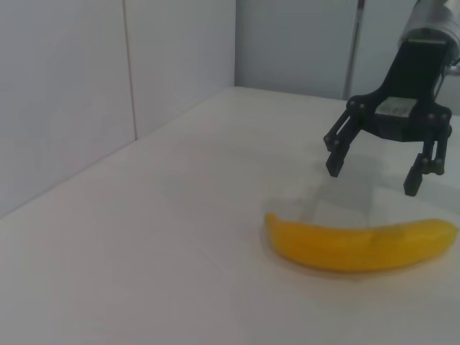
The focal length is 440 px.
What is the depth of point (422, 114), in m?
0.377
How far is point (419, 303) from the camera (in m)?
0.356
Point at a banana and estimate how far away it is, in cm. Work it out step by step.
Location: (359, 246)
Opposite edges: (270, 242), (448, 247)
Apparent size = √((448 - 270)² + (247 - 242)²) = 178 px
Actual size ≈ 16.6 cm
Depth = focal length × actual size / apparent size = 440 × 16.6 / 178 = 41.0 cm
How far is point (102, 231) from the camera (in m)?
0.445
